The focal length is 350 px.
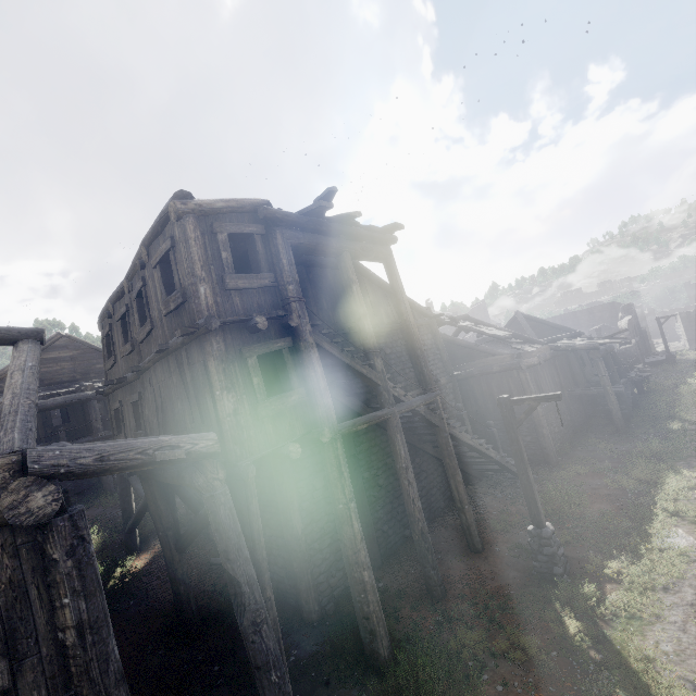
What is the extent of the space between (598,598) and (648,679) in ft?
8.27

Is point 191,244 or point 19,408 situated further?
point 191,244

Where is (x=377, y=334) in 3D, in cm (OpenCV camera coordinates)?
(119, -54, 1381)

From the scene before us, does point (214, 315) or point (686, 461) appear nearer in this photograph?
point (214, 315)

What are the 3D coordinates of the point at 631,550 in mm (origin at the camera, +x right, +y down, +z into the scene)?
(7664, 5487, 9414)

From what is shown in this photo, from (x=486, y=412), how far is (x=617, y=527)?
8.21 m

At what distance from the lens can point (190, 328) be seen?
6.71 metres

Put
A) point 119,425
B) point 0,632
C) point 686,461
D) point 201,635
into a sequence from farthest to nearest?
point 686,461 → point 119,425 → point 201,635 → point 0,632

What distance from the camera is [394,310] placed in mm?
14938

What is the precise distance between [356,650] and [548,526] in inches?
226

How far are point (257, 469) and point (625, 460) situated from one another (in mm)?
15589

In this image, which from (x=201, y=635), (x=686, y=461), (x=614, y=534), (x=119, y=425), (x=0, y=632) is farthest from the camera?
(x=686, y=461)

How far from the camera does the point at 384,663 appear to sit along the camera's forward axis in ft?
24.0

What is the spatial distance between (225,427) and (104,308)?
9.06 metres

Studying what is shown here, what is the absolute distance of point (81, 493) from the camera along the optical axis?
18.3 meters

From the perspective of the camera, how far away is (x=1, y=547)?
411 cm

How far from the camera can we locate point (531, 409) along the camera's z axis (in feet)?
30.0

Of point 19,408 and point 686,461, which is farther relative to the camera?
point 686,461

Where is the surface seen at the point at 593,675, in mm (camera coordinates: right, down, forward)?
(4369, 5841, 6199)

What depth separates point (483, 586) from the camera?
30.6 feet

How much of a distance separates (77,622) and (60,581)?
0.55 meters

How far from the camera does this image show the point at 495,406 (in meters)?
18.2

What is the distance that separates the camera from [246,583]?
5641mm
